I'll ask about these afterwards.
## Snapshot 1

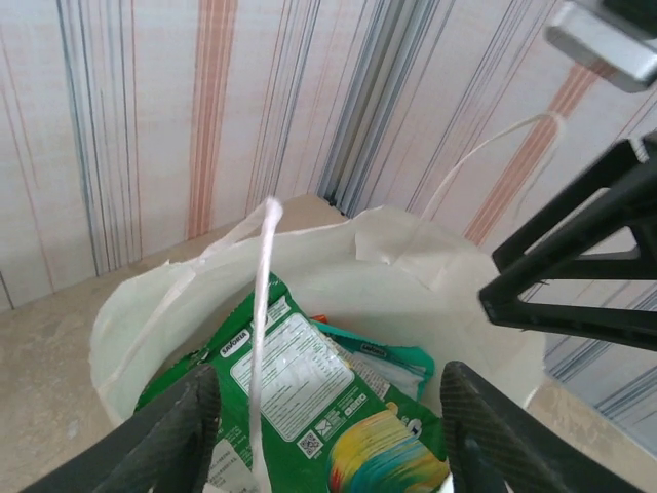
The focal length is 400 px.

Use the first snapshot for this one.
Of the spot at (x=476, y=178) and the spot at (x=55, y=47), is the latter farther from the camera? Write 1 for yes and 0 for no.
0
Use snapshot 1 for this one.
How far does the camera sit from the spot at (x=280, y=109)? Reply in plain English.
Looks like 53.9 cm.
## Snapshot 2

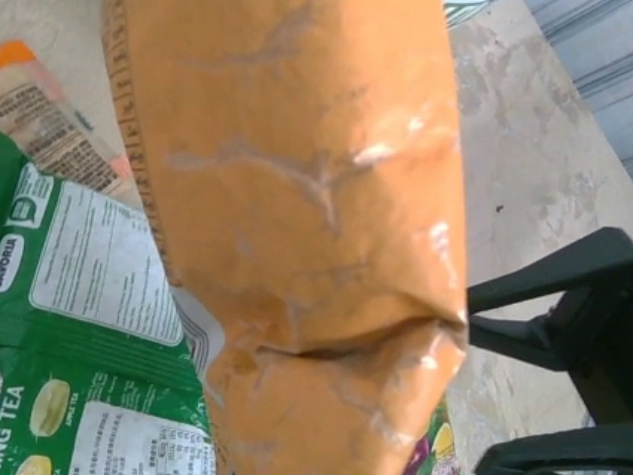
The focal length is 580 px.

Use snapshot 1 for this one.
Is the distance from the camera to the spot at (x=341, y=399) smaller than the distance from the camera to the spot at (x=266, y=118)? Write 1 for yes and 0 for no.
1
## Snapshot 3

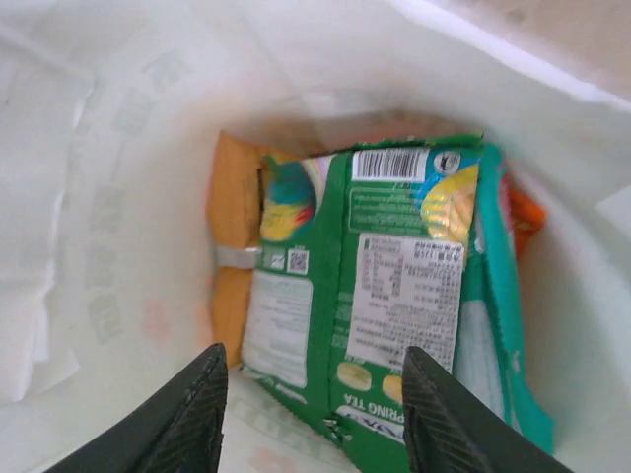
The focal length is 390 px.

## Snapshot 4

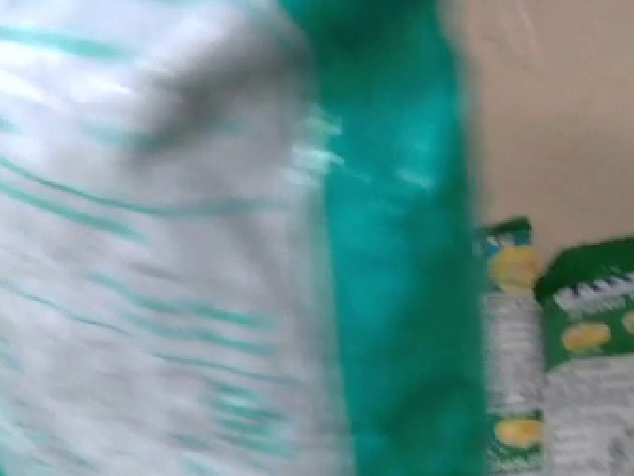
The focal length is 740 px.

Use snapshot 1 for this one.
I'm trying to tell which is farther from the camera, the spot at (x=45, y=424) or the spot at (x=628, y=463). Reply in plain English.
I think the spot at (x=628, y=463).
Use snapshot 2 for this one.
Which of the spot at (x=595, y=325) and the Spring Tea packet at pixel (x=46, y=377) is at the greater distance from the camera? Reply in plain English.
The spot at (x=595, y=325), I'd say.
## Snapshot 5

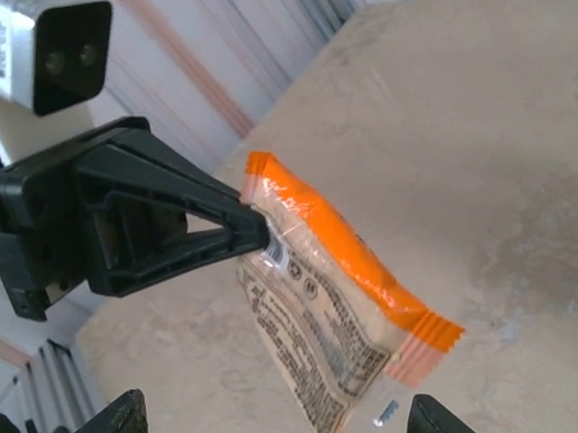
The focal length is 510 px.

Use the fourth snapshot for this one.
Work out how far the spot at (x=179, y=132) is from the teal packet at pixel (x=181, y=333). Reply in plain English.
Just about 1.5 cm.
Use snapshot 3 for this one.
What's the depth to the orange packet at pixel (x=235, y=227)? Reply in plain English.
Approximately 23.6 cm.
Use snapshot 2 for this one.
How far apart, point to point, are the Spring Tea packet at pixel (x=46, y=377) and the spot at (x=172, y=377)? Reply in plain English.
Around 4.7 cm.
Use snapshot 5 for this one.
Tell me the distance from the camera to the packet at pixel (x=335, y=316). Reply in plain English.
16.9 cm from the camera.
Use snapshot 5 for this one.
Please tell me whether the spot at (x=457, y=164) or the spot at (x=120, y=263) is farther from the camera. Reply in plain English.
The spot at (x=457, y=164) is more distant.
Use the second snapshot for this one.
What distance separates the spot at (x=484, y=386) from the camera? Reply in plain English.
Maybe 38.8 cm.
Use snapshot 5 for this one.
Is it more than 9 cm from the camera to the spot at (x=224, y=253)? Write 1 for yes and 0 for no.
1
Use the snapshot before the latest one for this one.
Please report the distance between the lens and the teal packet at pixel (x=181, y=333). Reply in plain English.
Close to 5.2 cm.
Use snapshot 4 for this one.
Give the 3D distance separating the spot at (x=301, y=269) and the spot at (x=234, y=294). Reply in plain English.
0.5 cm or so.
